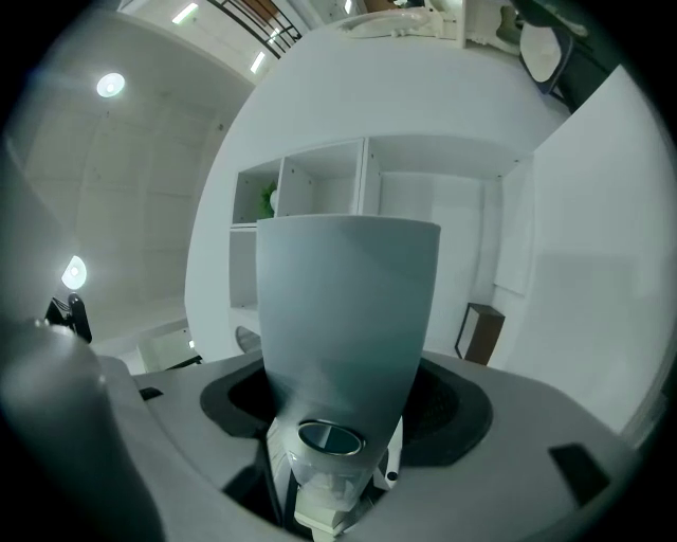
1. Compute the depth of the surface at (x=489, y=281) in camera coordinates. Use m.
0.456
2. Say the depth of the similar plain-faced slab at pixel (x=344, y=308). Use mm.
60
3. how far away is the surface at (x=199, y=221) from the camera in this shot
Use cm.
129.4
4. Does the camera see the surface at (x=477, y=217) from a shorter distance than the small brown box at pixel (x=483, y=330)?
nope
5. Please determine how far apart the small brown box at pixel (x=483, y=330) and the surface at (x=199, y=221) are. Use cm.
222.1
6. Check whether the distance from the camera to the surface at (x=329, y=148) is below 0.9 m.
yep
